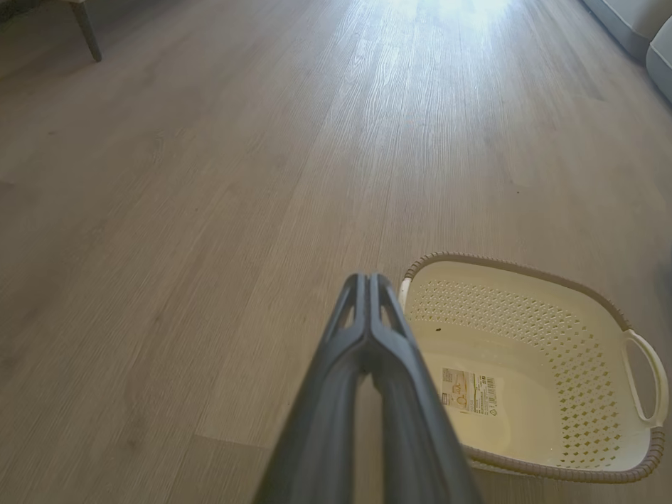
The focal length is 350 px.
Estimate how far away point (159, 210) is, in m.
0.620
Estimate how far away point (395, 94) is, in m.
1.003
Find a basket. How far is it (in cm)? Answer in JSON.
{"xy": [537, 330], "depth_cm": 51.9}
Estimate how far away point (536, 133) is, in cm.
99.9
